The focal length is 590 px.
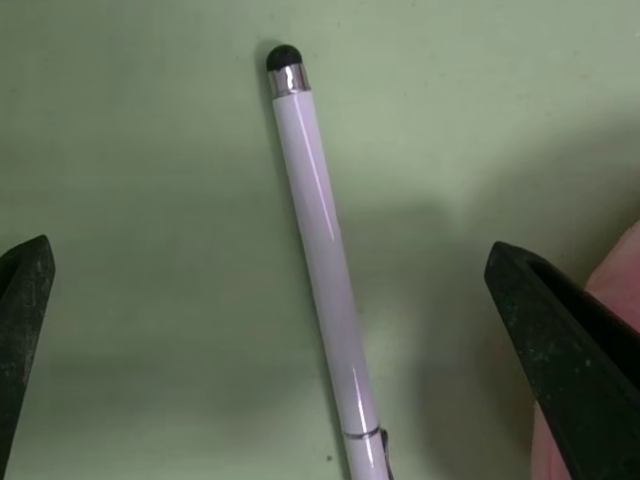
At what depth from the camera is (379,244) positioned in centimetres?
15.0

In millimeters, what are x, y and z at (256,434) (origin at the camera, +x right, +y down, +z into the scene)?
(-17, 50, 148)

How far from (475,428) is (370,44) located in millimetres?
102

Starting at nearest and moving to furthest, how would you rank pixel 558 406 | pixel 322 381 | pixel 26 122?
1. pixel 558 406
2. pixel 26 122
3. pixel 322 381

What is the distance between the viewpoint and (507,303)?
0.400ft

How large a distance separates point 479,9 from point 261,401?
0.357ft

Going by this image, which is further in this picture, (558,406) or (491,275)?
(491,275)

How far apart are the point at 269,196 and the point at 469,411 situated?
7.8 centimetres

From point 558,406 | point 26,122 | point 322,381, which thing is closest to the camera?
point 558,406

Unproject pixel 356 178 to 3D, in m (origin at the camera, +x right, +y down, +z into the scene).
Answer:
(0.008, -0.015, 0.147)

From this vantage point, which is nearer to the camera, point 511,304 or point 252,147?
point 511,304

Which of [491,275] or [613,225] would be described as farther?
[613,225]

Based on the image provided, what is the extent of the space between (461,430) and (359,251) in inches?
2.21

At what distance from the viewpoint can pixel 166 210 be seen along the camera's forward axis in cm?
13.8

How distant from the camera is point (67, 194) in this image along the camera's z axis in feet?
0.43

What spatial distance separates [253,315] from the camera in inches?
5.71

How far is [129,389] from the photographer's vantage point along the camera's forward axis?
0.460 ft

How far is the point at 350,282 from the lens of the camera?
15.0cm

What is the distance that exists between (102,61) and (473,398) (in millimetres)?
126

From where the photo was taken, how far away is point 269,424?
0.489ft

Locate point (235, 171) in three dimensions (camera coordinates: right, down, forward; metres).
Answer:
(-0.021, -0.016, 0.140)

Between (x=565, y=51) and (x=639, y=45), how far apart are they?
1.9cm

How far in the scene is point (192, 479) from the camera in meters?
0.15
